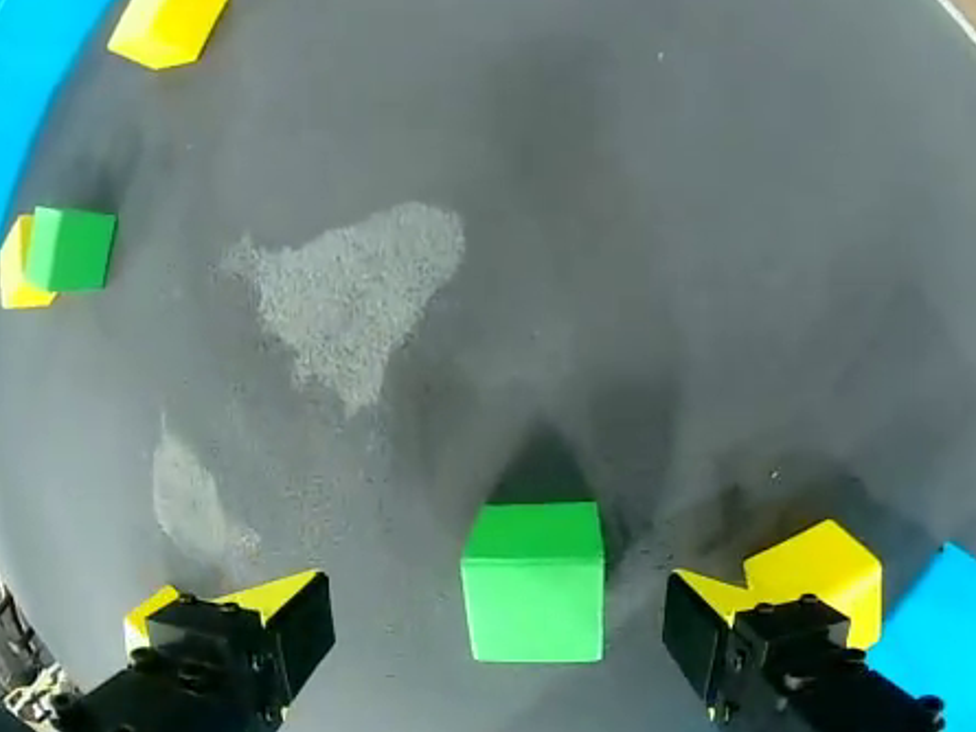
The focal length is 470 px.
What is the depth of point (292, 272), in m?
0.111
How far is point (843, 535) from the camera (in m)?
0.095
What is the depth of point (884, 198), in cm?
8.4
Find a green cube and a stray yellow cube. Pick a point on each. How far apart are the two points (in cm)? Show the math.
Green cube: at (534, 579), depth ≈ 8.7 cm
Stray yellow cube: at (816, 562), depth ≈ 9.3 cm
Difference across the image ≈ 7.0 cm
Depth difference = 9.3 - 8.7 = 0.6 cm
Distance = √(difference across the image² + depth difference²) = √(7.0² + 0.6²) = 7.0 cm
